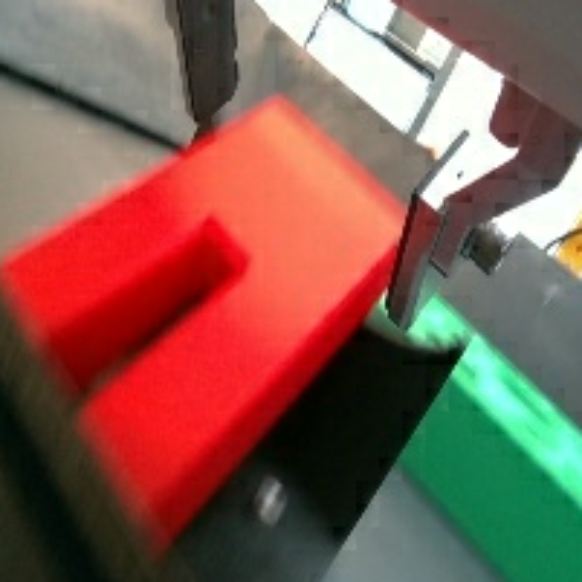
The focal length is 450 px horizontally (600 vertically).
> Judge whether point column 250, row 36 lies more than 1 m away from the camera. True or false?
False
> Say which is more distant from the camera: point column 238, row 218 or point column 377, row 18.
Point column 377, row 18
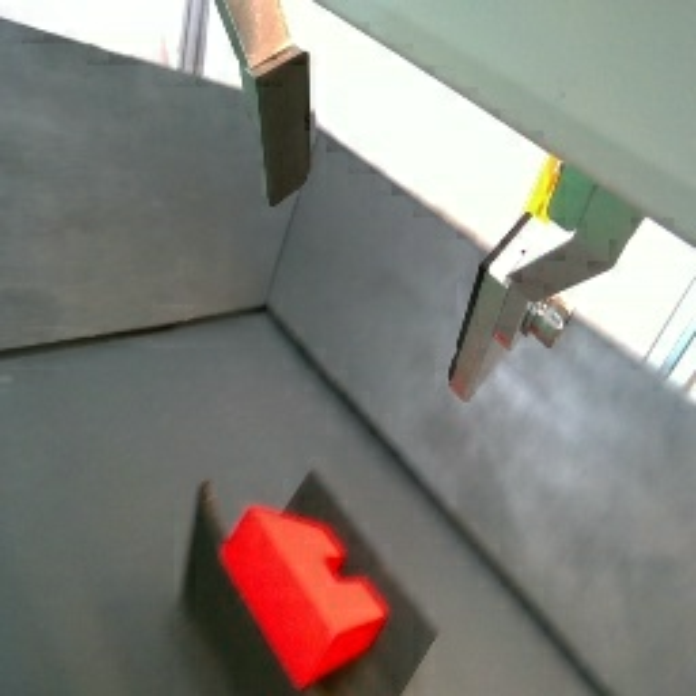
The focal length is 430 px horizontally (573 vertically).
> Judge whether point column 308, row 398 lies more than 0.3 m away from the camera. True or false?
True
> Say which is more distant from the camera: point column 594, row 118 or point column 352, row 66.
Point column 352, row 66
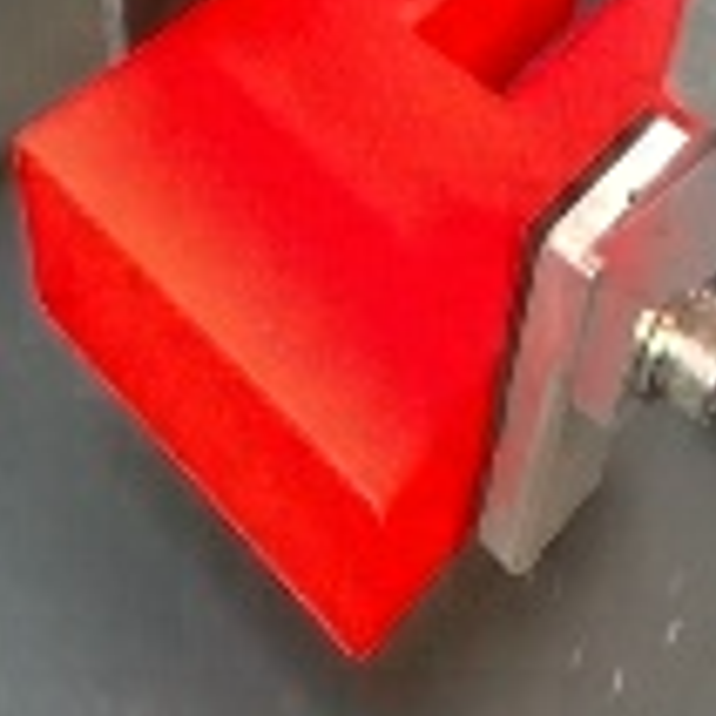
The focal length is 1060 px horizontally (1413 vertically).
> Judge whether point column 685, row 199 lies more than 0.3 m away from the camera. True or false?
False
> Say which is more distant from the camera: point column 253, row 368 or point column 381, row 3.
Point column 381, row 3
